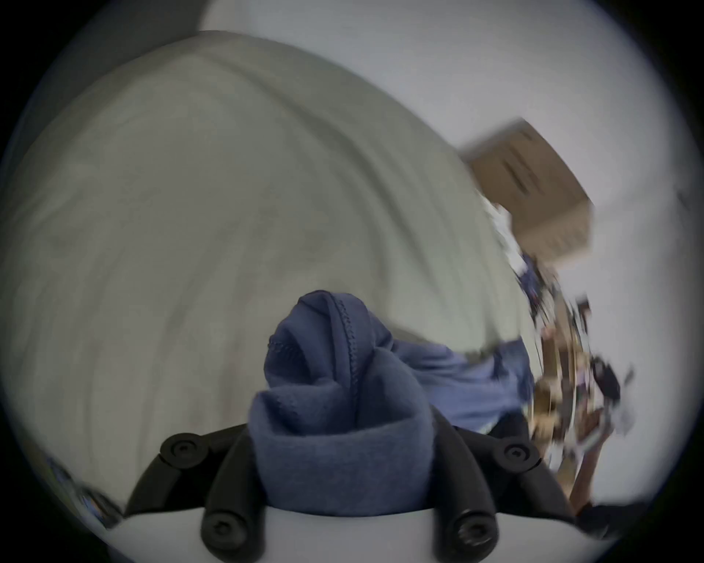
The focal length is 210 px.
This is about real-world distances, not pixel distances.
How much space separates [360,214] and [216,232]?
7.26 inches

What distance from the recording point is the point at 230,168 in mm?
187

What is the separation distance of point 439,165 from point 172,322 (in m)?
0.802

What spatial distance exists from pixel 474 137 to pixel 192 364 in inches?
55.58

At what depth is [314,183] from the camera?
248mm

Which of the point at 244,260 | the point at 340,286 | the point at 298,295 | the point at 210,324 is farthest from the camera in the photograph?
the point at 340,286

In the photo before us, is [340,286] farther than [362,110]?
No

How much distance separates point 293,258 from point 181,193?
0.456 feet

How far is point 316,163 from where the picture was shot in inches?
10.34

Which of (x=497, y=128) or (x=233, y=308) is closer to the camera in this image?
(x=233, y=308)

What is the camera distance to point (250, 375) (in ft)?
0.480

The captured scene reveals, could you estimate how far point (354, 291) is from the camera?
23.0cm

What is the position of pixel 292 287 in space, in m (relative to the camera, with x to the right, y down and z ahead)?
(-0.057, 0.005, 0.191)

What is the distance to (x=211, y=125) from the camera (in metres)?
0.183

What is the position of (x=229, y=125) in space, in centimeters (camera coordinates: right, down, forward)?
(-17.0, -21.7, 20.0)

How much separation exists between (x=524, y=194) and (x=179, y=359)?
1.208m

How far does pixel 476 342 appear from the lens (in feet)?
1.160

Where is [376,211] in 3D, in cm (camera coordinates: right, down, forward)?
(3.5, -10.6, 29.6)

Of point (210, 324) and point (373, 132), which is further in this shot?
point (373, 132)

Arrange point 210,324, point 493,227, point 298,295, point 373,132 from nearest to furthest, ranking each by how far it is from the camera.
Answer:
point 210,324 → point 298,295 → point 373,132 → point 493,227

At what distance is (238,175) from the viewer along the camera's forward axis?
0.626ft

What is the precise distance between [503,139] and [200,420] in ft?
4.919

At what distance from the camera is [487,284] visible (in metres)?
0.477
